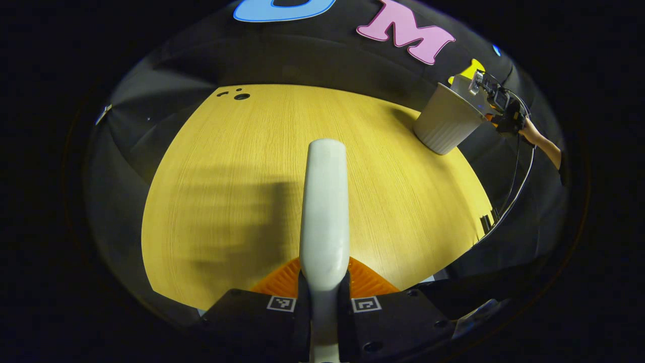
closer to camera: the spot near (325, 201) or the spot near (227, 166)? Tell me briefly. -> That's the spot near (325, 201).
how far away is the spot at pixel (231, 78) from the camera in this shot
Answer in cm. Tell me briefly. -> It's roughly 40.9 cm from the lens.
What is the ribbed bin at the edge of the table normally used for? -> It is normally used for holding trash.
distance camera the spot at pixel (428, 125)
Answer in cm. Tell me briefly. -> The depth is 42.6 cm.
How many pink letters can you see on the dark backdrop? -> There is one pink letter.
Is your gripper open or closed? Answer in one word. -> Closed
